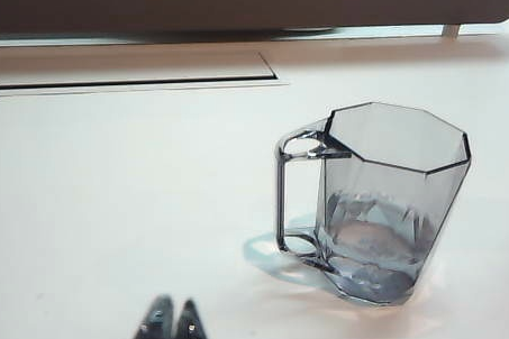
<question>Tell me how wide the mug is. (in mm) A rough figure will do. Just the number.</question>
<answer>98</answer>
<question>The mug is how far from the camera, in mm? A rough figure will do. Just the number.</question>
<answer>287</answer>
